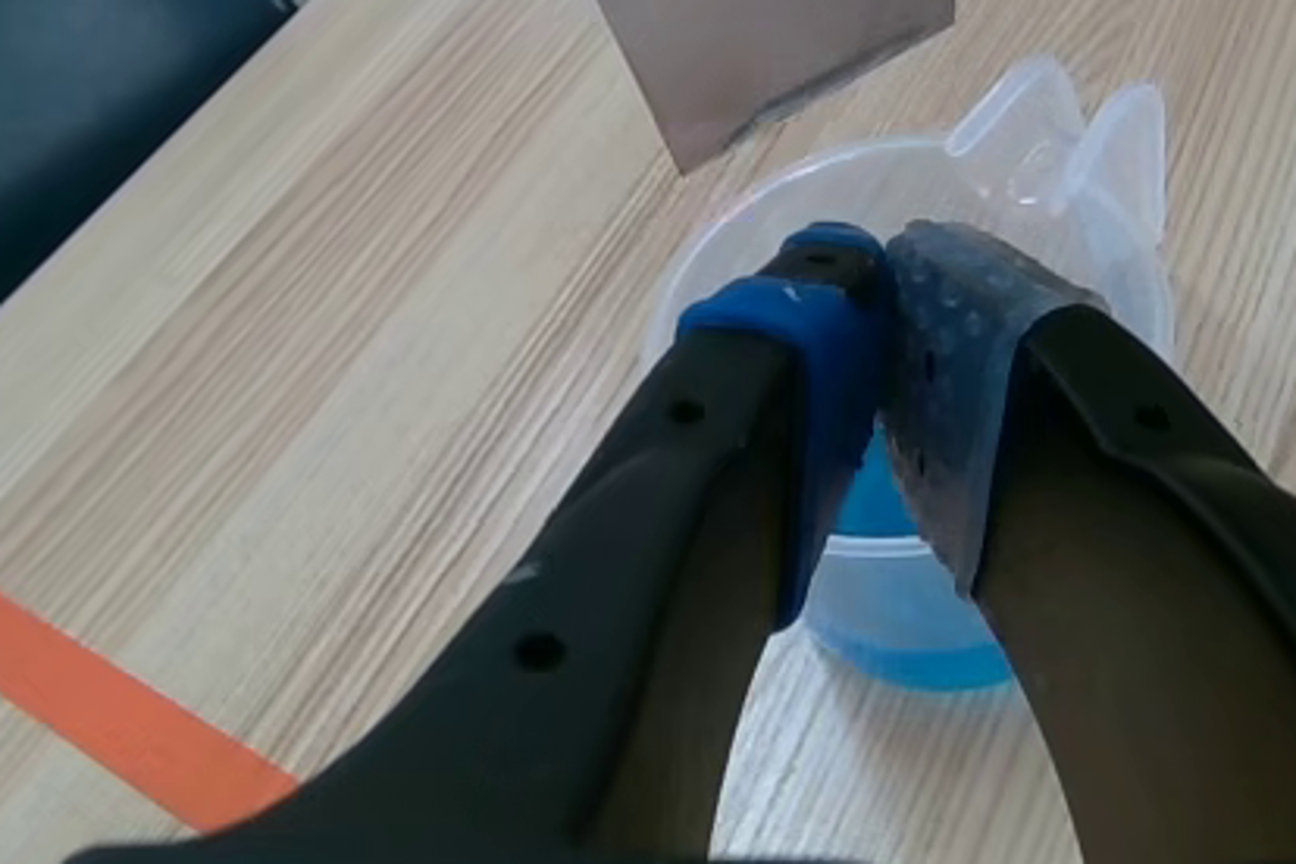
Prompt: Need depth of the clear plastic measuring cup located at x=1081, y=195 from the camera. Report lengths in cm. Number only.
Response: 23.5

